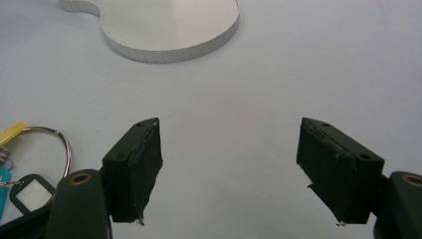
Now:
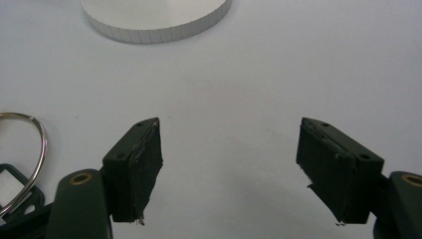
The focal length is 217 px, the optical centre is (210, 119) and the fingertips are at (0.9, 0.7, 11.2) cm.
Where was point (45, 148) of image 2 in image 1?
[70, 160]
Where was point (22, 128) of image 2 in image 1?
[48, 142]
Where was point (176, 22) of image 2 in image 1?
[187, 44]
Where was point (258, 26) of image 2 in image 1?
[263, 47]
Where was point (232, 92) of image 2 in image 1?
[239, 107]
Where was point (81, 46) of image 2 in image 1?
[100, 65]
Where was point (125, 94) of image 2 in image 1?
[141, 109]
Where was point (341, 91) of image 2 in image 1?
[343, 106]
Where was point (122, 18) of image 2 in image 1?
[138, 39]
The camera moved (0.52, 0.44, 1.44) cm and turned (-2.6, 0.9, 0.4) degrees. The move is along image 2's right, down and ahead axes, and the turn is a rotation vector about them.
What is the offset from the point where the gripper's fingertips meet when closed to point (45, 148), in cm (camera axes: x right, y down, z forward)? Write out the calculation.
Match in image 1: (70, 160)
Lens distortion: small
Corrected for the turn = (70, 160) rotated by (2.6, -0.9, -0.4) degrees = (66, 151)
Disparity in x = 66 − 45 = 21 px
Pixels from centre = 66 − 210 = -144 px
Depth = (focal length × move right − pixels from centre × move ahead) / disparity = (217 × 0.52 − (-144) × 1.44) / 21 = (112.84 − (-207.36)) / 21 = 320.2 / 21 = 15.2 cm
Right of the camera ≈ -11.7 cm
Down from the camera ≈ 2.1 cm
Offset = (right, down, depth) − fingertips = (-11.7, 2.1, 15.2) − (0.9, 0.7, 11.2) = (-12.6, 1.4, 4.0) cm
Between the fingers? no
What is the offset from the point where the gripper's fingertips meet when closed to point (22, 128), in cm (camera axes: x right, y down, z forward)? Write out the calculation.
Match in image 1: (48, 142)
Lens distortion: small
Corrected for the turn = (48, 142) rotated by (2.6, -0.9, -0.4) degrees = (43, 133)
Disparity in x = 43 − 22 = 21 px
Pixels from centre = 43 − 210 = -167 px
Depth = (focal length × move right − pixels from centre × move ahead) / disparity = (217 × 0.52 − (-167) × 1.44) / 21 = (112.84 − (-240.48)) / 21 = 353.32 / 21 = 16.8 cm
Right of the camera ≈ -14.7 cm
Down from the camera ≈ 0.8 cm
Offset = (right, down, depth) − fingertips = (-14.7, 0.8, 16.8) − (0.9, 0.7, 11.2) = (-15.6, 0.1, 5.6) cm
Between the fingers? no
